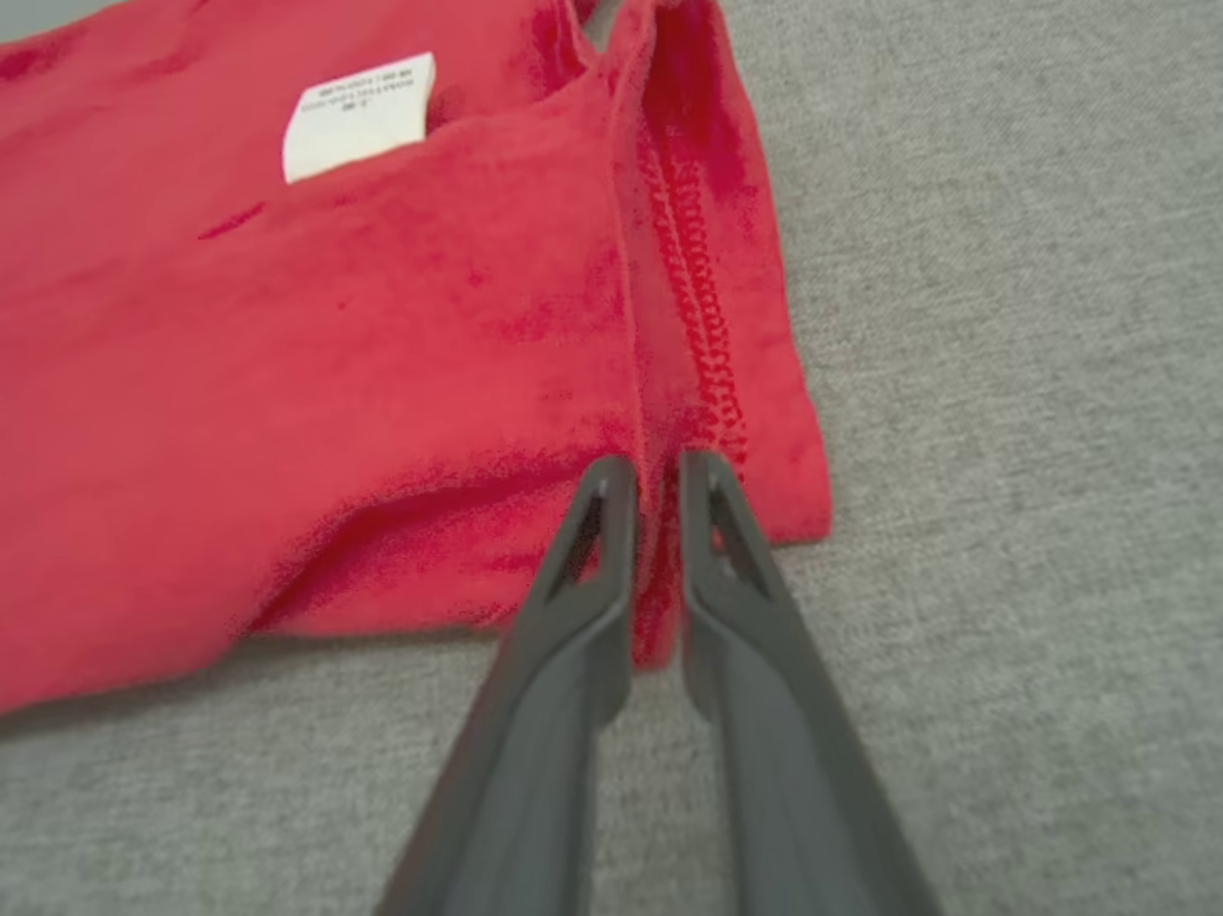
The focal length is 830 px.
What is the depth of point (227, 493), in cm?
12.2
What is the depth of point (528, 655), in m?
0.07
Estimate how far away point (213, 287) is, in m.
0.14
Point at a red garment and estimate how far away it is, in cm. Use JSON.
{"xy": [86, 402], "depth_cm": 14.0}
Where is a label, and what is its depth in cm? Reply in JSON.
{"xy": [362, 109], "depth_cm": 15.1}
